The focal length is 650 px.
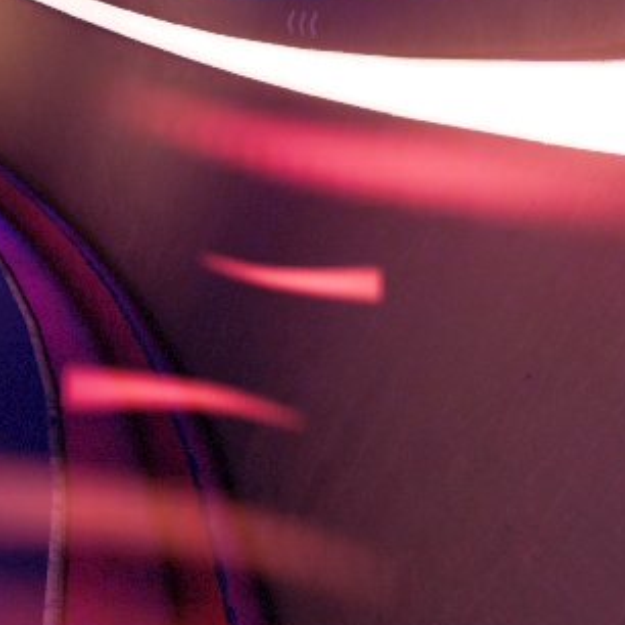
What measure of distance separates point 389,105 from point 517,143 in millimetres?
4257

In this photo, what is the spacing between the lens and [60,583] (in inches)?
347

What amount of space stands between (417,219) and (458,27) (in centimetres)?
229

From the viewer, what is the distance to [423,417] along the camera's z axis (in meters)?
6.80

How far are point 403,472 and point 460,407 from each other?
38.4 inches

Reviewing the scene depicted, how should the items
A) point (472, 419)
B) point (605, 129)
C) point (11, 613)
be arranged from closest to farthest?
point (472, 419) → point (605, 129) → point (11, 613)

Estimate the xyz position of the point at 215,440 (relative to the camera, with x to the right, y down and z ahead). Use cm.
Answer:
(-179, 232, 1165)

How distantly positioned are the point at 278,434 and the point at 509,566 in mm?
5007

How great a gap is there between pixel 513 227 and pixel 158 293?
36.7 ft

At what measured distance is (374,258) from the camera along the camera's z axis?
8899 mm

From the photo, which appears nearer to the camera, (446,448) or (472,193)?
(446,448)

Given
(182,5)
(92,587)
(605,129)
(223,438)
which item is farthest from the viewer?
(182,5)

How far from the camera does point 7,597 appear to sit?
8139mm

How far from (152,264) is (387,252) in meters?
9.82

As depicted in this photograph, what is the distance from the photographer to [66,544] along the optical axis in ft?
31.2

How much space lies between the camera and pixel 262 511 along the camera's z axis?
30.4 feet

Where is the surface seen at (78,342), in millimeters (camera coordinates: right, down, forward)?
(-6075, 779, 16322)

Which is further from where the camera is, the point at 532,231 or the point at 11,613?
the point at 11,613

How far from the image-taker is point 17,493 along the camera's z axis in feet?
33.1

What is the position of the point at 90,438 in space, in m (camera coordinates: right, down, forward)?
(-4.39, 2.48, 12.41)

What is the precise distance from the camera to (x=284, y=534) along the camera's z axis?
27.9 ft

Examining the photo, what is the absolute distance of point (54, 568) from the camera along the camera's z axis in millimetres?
9004

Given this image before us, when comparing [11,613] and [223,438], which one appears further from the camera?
[223,438]
